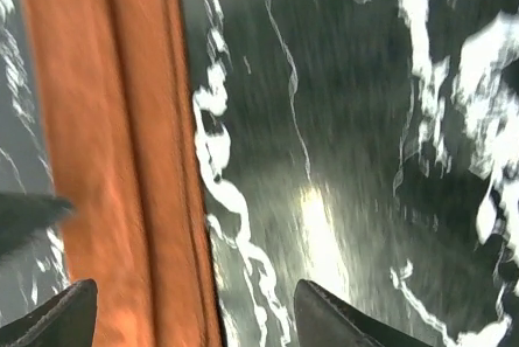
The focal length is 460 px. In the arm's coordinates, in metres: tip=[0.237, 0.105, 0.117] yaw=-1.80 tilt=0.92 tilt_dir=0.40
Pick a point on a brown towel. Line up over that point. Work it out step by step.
Brown towel: pixel (99, 2)
Going straight down, the gripper lands at: (325, 238)
Offset right in the picture ~ -0.150 m
Offset up in the picture ~ 0.137 m
Picture right, in the arm's axes = (cos(yaw), sin(yaw)) = (cos(-1.80), sin(-1.80)) = (-0.227, -0.974)
Picture up, in the arm's axes = (-sin(yaw), cos(yaw)) = (0.974, -0.227)
Move = offset right * picture right + offset up * picture up = -0.150 * (-0.227, -0.974) + 0.137 * (0.974, -0.227) = (0.167, 0.115) m
Target = tip + move = (0.237, 0.105) + (0.167, 0.115) = (0.404, 0.220) m
Length of the move = sqrt(0.167**2 + 0.115**2) = 0.203 m
Lined up before moving (within 0.02 m)? 0.203 >= 0.02, so no
